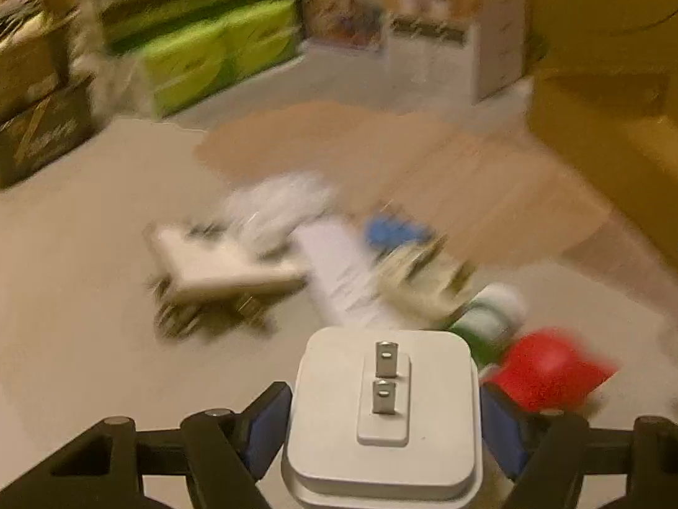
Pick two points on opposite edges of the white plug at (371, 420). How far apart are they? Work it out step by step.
Physical span ≈ 5.4 cm
Edge pixels: (290, 420), (479, 422)
Apparent span = √((479 − 290)² + (422 − 420)²) = 189 px
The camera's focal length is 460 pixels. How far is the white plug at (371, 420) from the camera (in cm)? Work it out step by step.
Depth = focal length × physical span ÷ apparent span = 460 × 5.4 ÷ 189 = 13.1 cm
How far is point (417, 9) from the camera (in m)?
0.464
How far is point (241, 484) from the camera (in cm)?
7.1
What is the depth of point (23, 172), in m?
0.452
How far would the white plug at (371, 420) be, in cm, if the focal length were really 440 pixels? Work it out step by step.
Depth = focal length × physical span ÷ apparent span = 440 × 5.4 ÷ 189 = 12.6 cm
